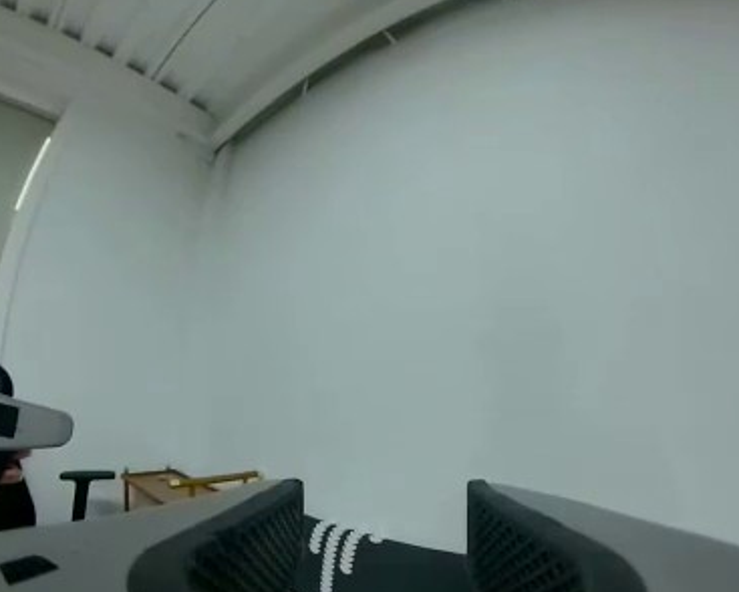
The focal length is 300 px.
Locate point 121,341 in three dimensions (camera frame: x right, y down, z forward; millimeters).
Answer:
(-1265, 201, 1312)

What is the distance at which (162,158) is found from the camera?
166.4 centimetres

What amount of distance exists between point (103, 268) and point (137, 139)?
2.738ft

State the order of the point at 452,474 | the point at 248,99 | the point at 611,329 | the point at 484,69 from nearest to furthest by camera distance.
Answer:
1. the point at 611,329
2. the point at 452,474
3. the point at 484,69
4. the point at 248,99

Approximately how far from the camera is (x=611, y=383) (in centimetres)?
56.2

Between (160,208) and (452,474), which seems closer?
(452,474)

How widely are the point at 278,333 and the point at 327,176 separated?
2.305 feet

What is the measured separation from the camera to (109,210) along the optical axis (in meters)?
1.36

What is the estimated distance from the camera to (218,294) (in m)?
1.56

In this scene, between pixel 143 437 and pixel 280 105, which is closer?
pixel 143 437

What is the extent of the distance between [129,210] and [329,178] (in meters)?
1.17

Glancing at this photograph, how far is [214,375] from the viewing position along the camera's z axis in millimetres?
1408

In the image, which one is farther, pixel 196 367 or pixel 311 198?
pixel 196 367

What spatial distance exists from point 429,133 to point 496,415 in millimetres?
967

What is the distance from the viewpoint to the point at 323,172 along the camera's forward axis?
4.362ft

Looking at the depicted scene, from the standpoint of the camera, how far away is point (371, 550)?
69.2 centimetres

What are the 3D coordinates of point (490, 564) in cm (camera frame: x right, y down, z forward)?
(4.0, 8.9, 7.5)

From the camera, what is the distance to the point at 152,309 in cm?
148.5

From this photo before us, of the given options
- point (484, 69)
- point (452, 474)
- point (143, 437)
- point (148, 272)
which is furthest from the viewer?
point (148, 272)

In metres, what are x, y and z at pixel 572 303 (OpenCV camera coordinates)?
(0.494, 0.008, 0.660)

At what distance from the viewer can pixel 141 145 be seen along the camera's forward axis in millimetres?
1550

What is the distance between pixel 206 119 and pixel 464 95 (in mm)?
1782

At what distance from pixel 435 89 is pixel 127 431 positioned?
209.3 centimetres
